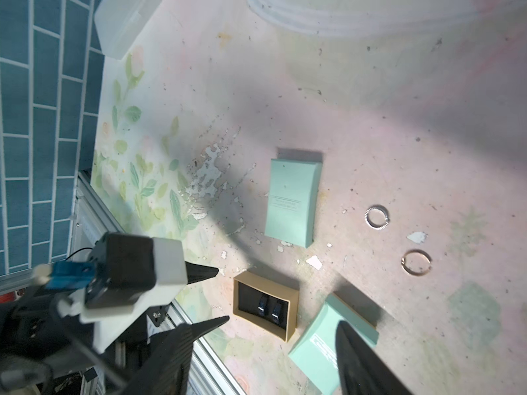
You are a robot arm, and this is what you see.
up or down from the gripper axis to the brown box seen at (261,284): down
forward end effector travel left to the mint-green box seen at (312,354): 7.2 centimetres
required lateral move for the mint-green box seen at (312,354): right
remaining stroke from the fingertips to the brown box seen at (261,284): 13.4 centimetres
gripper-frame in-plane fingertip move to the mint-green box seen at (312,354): right by 5.3 centimetres, then down by 13.3 centimetres
